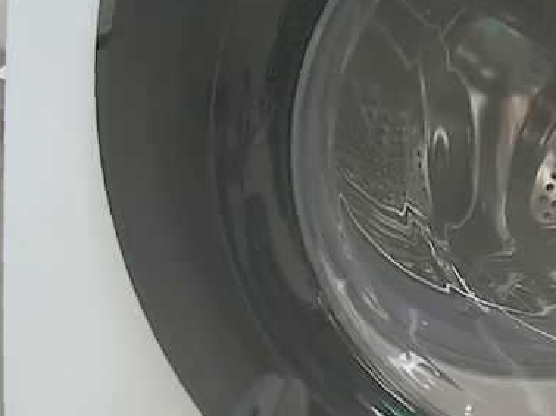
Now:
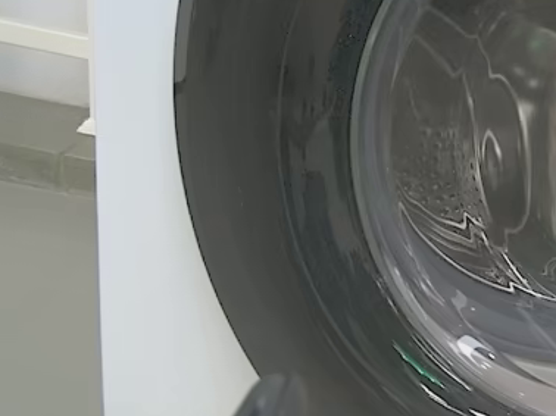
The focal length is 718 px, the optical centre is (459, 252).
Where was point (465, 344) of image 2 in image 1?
[408, 360]
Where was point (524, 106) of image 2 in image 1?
[476, 96]
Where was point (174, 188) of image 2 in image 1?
[93, 164]
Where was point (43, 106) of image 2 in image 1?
out of view
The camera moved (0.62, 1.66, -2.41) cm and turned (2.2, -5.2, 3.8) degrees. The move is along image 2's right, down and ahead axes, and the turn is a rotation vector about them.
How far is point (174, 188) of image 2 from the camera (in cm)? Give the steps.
In image 1: (93, 164)
Lens distortion: small
Without the rotation = (93, 164) rotated by (-2.2, 5.2, -3.8) degrees = (169, 216)
Shift in y = 216 - 188 = 28 px
Pixels from centre = 216 - 252 = -36 px
Depth = (focal length · move down - pixels from centre · move ahead) / shift = (718 · 1.66 - (-36) · (-2.41)) / 28 = (1191.88 - 86.76) / 28 = 1105.12 / 28 = 39.5 cm
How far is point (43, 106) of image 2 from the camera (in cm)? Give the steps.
In image 1: out of view, so can't triangulate
Estimated depth ≈ 114.8 cm
